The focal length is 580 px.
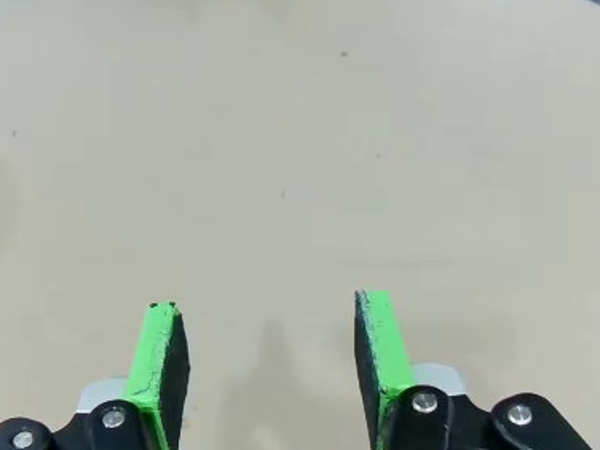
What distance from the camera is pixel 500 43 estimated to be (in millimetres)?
300

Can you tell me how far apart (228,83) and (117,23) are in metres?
0.09

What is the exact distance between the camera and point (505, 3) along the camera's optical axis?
30.6 centimetres

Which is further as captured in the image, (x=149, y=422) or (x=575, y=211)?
(x=575, y=211)

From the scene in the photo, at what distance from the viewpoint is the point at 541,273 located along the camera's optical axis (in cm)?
26.9

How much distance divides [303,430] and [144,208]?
137 millimetres

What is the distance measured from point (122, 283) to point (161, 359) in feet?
0.58

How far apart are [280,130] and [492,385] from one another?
16.6cm

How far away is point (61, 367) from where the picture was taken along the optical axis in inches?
10.79

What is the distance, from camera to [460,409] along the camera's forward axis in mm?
105

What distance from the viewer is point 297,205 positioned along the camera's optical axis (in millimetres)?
286

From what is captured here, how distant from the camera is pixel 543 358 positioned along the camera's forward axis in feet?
0.85

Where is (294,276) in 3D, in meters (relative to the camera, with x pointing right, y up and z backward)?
(-0.003, -0.025, -0.278)

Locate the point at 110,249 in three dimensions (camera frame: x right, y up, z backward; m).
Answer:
(-0.098, -0.013, -0.288)

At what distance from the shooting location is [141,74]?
313mm

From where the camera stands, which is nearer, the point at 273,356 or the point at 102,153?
the point at 273,356

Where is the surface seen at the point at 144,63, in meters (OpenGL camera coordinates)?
(-0.089, 0.093, -0.315)

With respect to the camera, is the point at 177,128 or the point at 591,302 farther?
the point at 177,128

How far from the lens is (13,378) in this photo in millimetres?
274

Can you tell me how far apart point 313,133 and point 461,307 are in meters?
0.12

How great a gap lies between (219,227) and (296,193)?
0.04m

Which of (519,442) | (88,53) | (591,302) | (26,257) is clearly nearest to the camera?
(519,442)

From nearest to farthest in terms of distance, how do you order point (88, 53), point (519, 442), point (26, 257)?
1. point (519, 442)
2. point (26, 257)
3. point (88, 53)
